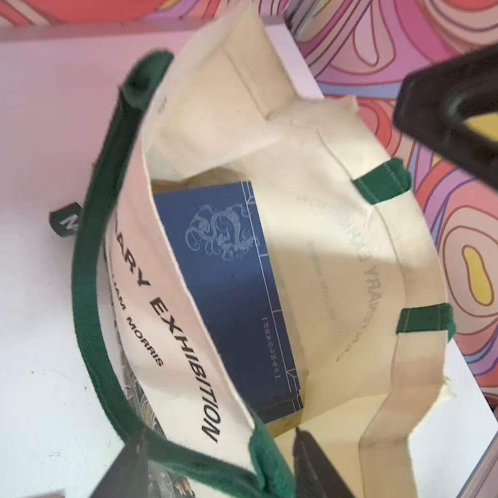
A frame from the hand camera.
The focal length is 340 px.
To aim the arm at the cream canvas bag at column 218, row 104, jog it 0.0 centimetres right and 7.3 centimetres up.
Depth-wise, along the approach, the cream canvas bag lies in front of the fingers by 19.1 centimetres.
